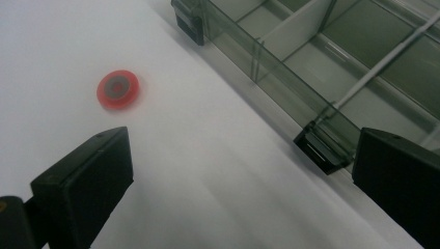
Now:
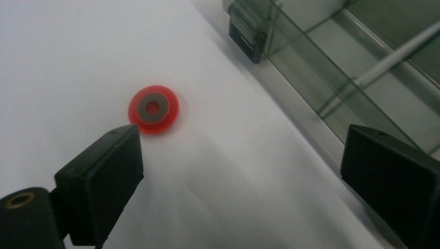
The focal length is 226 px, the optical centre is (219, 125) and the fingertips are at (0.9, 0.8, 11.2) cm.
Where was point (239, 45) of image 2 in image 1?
[187, 33]
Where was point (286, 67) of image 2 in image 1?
[226, 47]
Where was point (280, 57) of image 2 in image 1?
[221, 40]
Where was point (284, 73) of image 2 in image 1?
[224, 51]
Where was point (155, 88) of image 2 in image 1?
[119, 72]
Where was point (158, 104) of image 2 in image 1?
[121, 84]
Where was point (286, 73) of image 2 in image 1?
[224, 49]
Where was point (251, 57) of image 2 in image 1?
[195, 40]
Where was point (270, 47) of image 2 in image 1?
[209, 30]
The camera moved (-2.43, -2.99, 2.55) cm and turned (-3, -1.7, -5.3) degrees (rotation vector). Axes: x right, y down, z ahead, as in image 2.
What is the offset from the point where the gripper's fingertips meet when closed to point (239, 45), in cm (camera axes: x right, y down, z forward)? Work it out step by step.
In image 1: (187, 33)
Lens distortion: small
With the camera's turn undone = (187, 33) rotated by (3, 1.7, 5.3) degrees = (202, 17)
Parallax in x = 202 - 239 = -37 px
Pixels from centre = 202 - 219 = -17 px
Depth = (focal length × move right - pixels from centre × move ahead) / parallax = (226 × (-2.43) - (-17) × 2.55) / (-37) = (-549.18 - (-43.35)) / (-37) = -505.83 / (-37) = 13.7 cm
Right of the camera = (x - centre x) × depth / focal length = (239 - 219) × 13.7 / 226 = 1.2 cm
Down from the camera = (y - centre y) × depth / focal length = (45 - 125) × 13.7 / 226 = -4.8 cm
Offset = (right, down, depth) - fingertips = (1.2, -4.8, 13.7) - (0.9, 0.8, 11.2) = (0.3, -5.6, 2.5) cm
Between the fingers? no
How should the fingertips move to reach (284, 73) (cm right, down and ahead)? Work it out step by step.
In image 1: (224, 51)
Lens distortion: small
With the camera's turn undone = (224, 51) rotated by (3, 1.7, 5.3) degrees = (238, 39)
Parallax in x = 238 - 284 = -46 px
Pixels from centre = 238 - 219 = 19 px
Depth = (focal length × move right - pixels from centre × move ahead) / parallax = (226 × (-2.43) - 19 × 2.55) / (-46) = (-549.18 - 48.45) / (-46) = -597.63 / (-46) = 13.0 cm
Right of the camera = (x - centre x) × depth / focal length = (284 - 219) × 13.0 / 226 = 3.7 cm
Down from the camera = (y - centre y) × depth / focal length = (73 - 125) × 13.0 / 226 = -3.0 cm
Offset = (right, down, depth) - fingertips = (3.7, -3.0, 13.0) - (0.9, 0.8, 11.2) = (2.8, -3.8, 1.8) cm
Between the fingers? no
